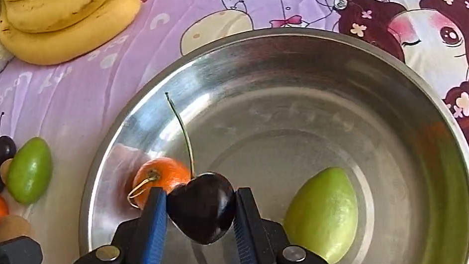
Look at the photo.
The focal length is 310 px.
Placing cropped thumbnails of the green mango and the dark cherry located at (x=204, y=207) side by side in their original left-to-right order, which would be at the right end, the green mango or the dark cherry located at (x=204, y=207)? the green mango
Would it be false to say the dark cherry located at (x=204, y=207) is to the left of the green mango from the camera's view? no
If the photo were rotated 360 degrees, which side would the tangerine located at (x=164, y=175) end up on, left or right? left
